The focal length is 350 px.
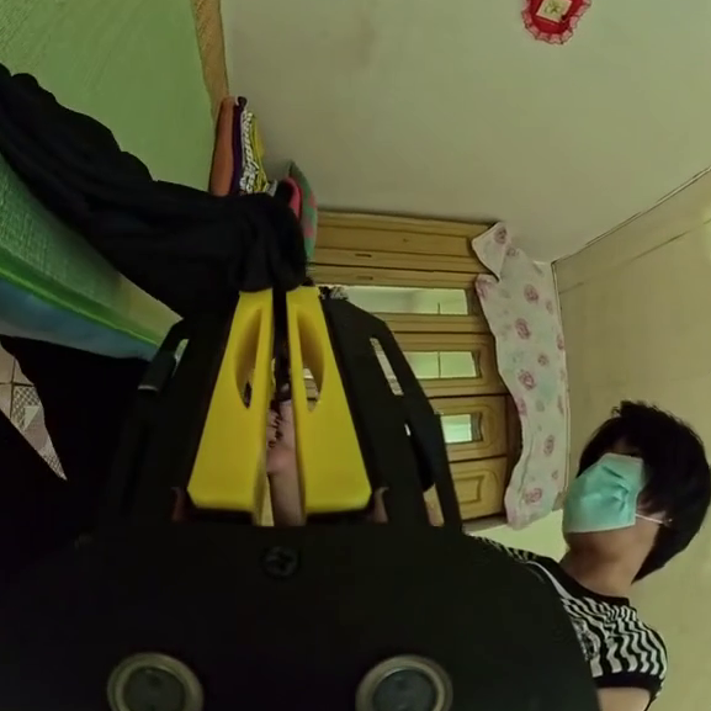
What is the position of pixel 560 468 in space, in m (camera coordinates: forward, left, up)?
(2.327, -1.528, -0.862)

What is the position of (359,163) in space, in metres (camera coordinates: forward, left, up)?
(1.746, -0.057, 1.057)

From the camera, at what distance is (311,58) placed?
3.322 ft

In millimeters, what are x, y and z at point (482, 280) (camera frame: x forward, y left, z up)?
(2340, -902, 493)

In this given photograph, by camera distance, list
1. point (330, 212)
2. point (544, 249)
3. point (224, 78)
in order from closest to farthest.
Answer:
point (224, 78) → point (330, 212) → point (544, 249)

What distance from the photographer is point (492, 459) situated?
227.6cm

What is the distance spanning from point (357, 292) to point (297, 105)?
1.194 meters

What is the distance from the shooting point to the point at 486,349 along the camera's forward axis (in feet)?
7.773

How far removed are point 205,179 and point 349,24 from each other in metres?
0.788

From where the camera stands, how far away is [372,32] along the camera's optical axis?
91.7 centimetres

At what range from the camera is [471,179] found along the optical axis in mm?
1946

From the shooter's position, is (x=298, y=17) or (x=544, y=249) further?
(x=544, y=249)

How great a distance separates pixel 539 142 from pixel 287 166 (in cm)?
143.9

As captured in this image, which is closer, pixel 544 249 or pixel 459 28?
pixel 459 28

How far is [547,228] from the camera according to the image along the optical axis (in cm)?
263.7

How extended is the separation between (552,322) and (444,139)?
5.445 ft

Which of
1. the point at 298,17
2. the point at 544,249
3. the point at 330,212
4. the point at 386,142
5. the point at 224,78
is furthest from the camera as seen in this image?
the point at 544,249

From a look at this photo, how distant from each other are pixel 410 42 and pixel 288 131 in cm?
73.4

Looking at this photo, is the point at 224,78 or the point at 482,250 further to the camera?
the point at 482,250

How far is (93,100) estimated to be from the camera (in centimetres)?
26.6

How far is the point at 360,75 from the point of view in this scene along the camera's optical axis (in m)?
1.129

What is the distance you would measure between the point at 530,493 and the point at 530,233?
6.686 feet

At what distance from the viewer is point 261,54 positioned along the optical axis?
957mm
